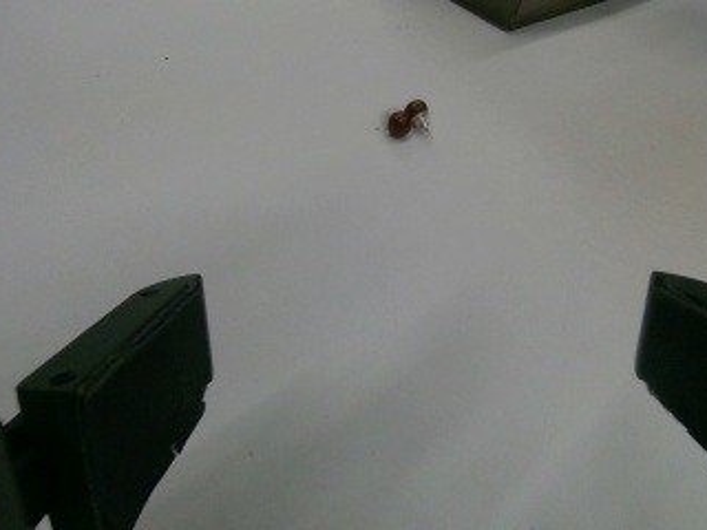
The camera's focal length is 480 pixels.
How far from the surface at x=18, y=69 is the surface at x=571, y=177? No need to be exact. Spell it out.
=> twenty-five centimetres
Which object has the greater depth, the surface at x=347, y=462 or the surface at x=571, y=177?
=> the surface at x=571, y=177
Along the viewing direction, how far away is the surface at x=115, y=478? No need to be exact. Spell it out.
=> six centimetres
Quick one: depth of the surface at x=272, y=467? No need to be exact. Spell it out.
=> twelve centimetres
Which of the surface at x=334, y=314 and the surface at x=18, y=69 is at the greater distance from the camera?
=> the surface at x=18, y=69
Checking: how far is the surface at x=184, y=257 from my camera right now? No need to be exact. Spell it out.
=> sixteen centimetres
